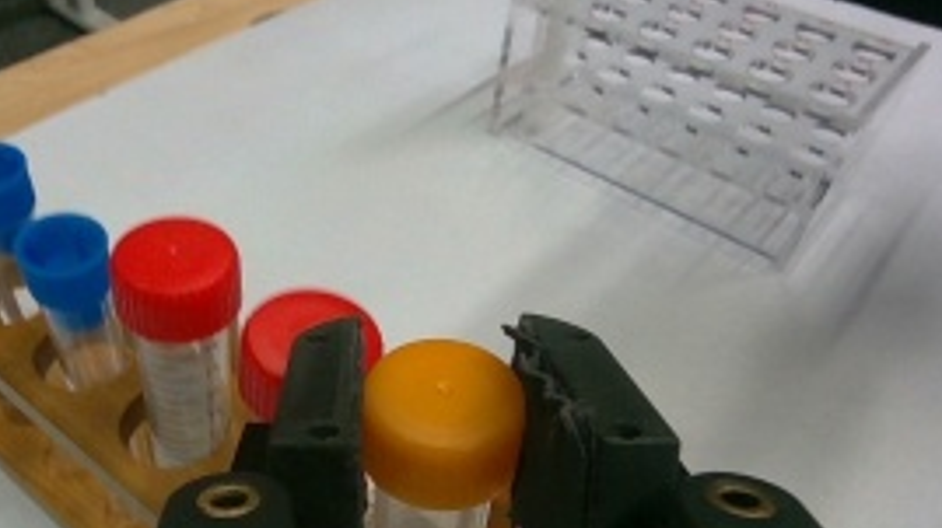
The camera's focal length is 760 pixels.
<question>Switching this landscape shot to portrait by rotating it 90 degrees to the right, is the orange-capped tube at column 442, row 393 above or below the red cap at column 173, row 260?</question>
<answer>below</answer>
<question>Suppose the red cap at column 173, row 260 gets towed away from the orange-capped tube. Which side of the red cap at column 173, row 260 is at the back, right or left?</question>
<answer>right</answer>
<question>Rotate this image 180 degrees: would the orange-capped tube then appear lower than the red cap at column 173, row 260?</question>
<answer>no</answer>
